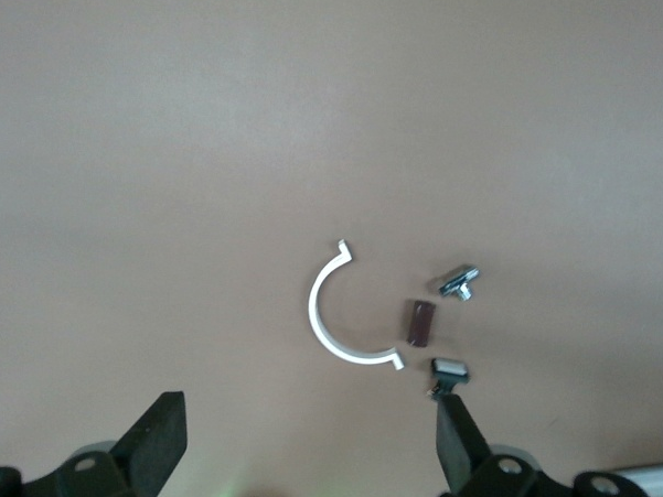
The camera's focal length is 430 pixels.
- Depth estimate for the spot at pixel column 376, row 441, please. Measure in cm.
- Somewhere near 64cm.
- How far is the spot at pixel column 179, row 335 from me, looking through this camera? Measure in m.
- 0.64m or so.
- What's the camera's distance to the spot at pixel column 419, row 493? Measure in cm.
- Somewhere near 65cm.
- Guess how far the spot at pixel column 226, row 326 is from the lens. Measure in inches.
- I'd say 25in.
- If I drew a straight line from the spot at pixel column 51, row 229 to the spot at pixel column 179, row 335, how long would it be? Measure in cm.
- Straight line: 24cm.
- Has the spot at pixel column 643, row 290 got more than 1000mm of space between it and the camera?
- no
